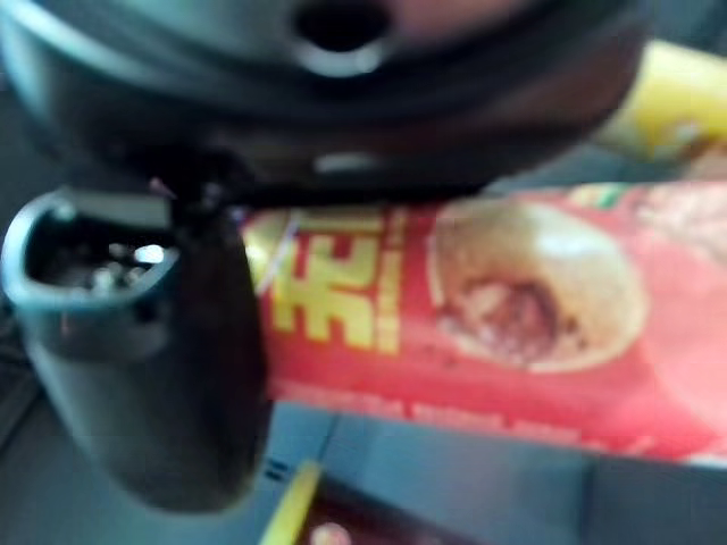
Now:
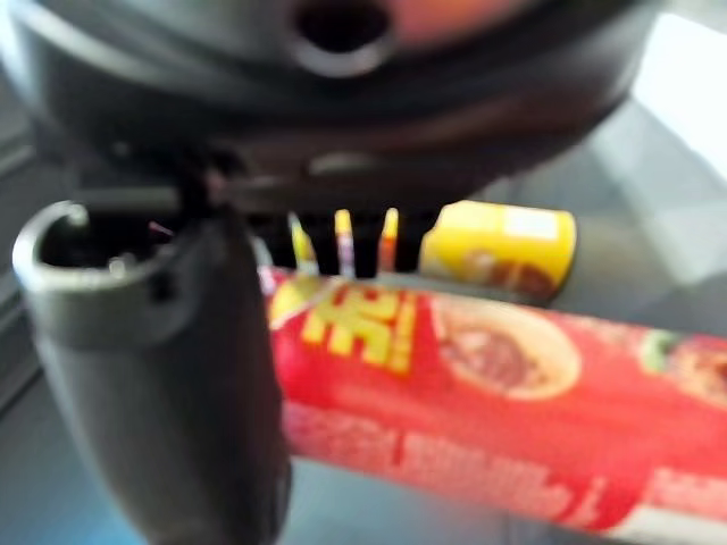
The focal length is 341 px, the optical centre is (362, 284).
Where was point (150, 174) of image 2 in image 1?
on the gripper
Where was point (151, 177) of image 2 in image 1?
on the gripper
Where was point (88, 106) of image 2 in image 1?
on the gripper
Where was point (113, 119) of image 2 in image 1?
on the gripper
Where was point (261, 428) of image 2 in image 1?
on the gripper
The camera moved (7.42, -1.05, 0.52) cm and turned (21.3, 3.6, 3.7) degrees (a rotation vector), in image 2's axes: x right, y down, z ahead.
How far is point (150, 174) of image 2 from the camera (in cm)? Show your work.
Same point in image 1: it moves with the camera, so can't triangulate
Estimated depth: about 5.1 cm
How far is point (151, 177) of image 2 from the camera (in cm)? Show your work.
Same point in image 1: it moves with the camera, so can't triangulate
Estimated depth: about 5.1 cm
